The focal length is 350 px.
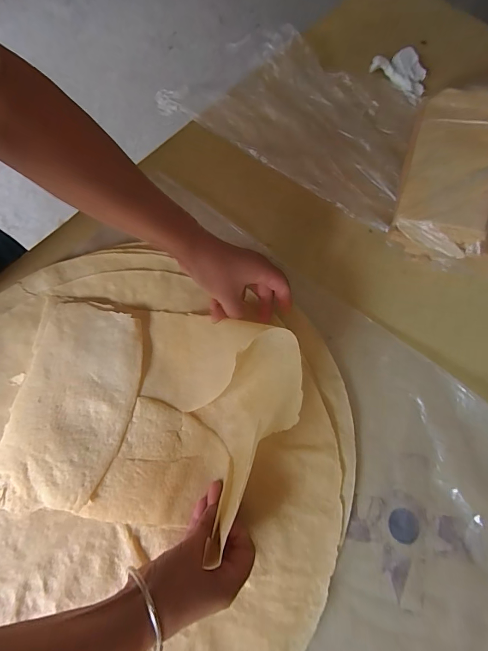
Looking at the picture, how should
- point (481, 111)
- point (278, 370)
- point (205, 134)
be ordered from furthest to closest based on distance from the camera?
point (205, 134) → point (481, 111) → point (278, 370)

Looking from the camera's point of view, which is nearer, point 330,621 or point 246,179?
point 330,621

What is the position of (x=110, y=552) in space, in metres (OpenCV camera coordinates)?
(-0.154, 0.253, 0.439)

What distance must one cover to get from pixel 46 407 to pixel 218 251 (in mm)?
293

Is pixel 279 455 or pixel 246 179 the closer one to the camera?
pixel 279 455

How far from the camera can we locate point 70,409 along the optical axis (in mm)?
449

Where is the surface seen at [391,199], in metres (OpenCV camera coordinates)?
(0.236, -0.207, 0.536)

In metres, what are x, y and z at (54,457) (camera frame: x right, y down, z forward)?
(-0.226, 0.151, 0.436)

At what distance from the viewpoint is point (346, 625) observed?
0.44 meters

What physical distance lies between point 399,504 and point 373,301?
25.8cm

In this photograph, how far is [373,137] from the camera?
553 mm

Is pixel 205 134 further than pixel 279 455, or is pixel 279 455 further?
pixel 205 134

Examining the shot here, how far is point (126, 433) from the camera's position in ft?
1.49

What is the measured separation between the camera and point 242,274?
38.4 centimetres

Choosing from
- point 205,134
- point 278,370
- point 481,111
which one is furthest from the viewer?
point 205,134

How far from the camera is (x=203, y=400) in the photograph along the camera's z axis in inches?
17.99

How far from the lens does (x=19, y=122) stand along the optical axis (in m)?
0.26

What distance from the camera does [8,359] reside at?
0.47 meters

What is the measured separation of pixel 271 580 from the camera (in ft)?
1.44

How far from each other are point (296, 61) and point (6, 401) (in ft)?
2.37

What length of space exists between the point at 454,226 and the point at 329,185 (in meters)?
0.19

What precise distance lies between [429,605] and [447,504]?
105 mm

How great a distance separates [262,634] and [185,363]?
29.9cm
